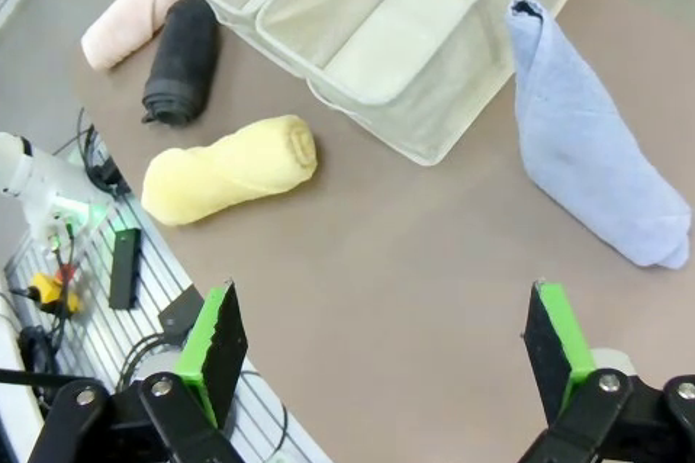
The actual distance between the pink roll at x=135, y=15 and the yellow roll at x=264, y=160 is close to forty-five centimetres.
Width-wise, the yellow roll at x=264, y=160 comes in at eight centimetres.
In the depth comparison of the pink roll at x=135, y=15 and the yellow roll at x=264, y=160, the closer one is the yellow roll.
